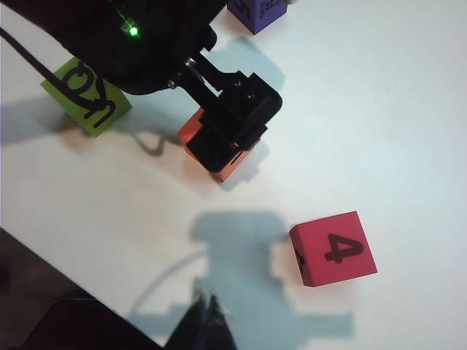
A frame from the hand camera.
Depth-wise, along the approach, the red cube at (333, 253) lies in front of the fingers by 0.13 m.
The axial distance from the jaws to the lime-green block at (76, 76) is 0.25 m.
The sideways correction needed to align the end effector with the red cube at (333, 253) is 0.08 m right.
